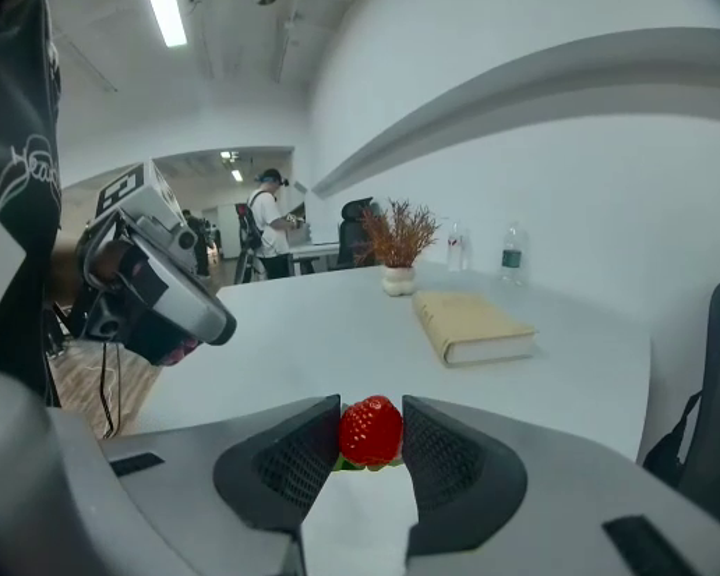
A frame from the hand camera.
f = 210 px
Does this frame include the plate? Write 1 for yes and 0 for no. 0
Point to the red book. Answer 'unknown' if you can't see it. unknown
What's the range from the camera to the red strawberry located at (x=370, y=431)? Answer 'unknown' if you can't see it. roughly 3.6 in
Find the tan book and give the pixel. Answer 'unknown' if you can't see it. (x=475, y=324)
